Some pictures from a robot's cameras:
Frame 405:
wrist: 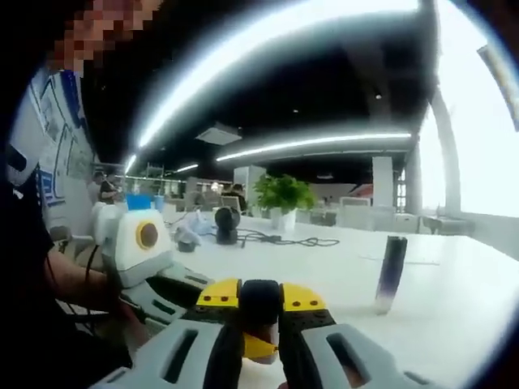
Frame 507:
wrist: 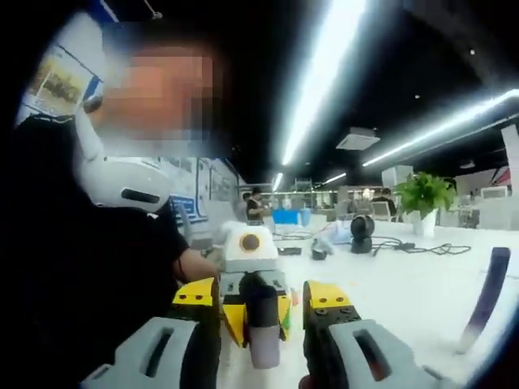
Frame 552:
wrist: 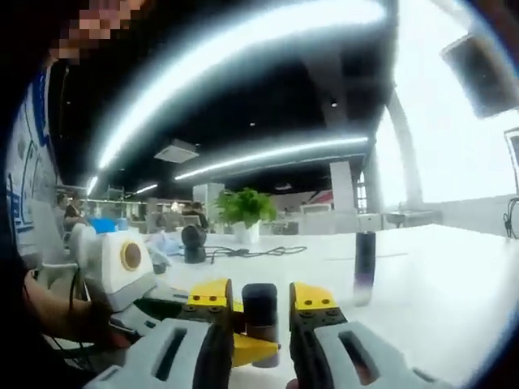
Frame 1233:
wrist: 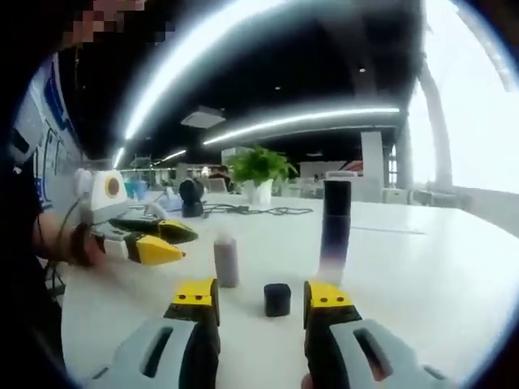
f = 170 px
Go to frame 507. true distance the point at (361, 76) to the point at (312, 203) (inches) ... 163.6
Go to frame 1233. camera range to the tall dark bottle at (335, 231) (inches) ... 6.5
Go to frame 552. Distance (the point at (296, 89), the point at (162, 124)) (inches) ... 97.4
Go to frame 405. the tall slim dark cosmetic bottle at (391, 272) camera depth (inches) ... 7.0
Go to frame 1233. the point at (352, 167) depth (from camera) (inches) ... 176.0
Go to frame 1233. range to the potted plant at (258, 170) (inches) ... 33.9
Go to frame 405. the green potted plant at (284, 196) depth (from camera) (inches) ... 35.2
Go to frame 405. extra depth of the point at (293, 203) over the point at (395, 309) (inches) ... 28.3
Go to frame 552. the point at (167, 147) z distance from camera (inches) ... 123.8
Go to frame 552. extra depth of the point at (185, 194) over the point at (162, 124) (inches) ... 82.6
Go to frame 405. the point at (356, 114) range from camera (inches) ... 106.1
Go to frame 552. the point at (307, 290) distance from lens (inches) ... 3.4
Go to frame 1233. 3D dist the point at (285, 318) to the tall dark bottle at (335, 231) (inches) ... 3.9
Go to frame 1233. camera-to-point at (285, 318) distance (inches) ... 5.0
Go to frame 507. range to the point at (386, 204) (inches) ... 102.0
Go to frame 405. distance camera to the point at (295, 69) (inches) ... 72.8
